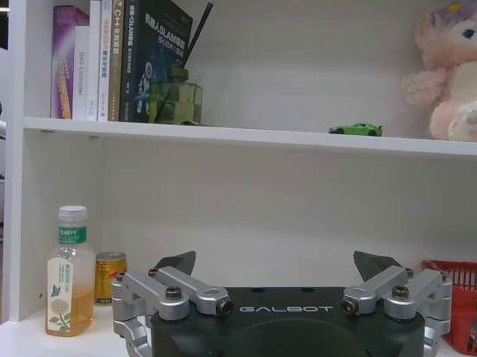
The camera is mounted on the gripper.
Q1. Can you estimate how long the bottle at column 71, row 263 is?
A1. It's 8.1 inches long.

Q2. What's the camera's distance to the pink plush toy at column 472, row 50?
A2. 22.7 inches or so.

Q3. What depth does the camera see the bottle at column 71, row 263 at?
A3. The depth is 20.5 inches.

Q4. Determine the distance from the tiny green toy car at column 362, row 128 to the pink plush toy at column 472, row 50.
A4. Straight line: 10.0 inches.

